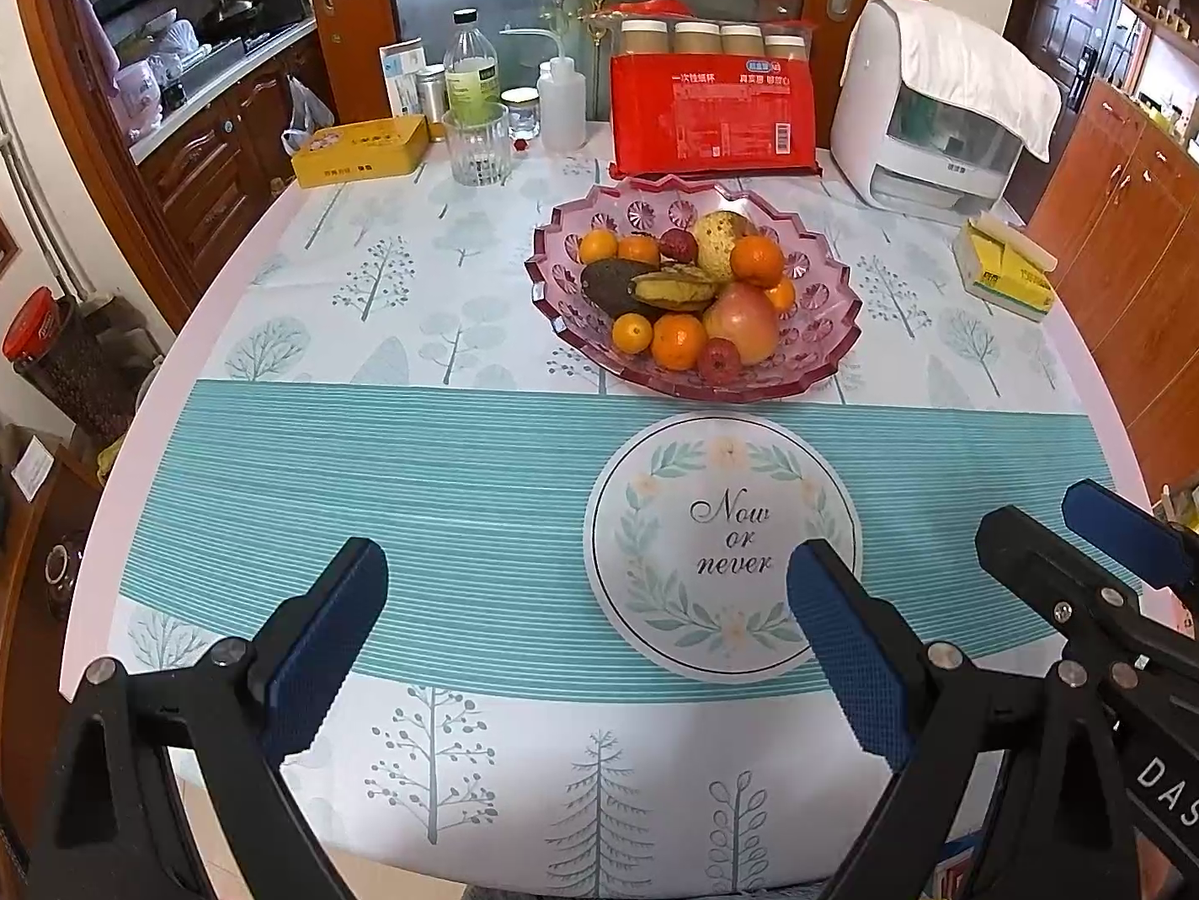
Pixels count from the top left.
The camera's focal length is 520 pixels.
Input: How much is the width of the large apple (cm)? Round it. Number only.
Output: 6
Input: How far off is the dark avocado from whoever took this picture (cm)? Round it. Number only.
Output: 41
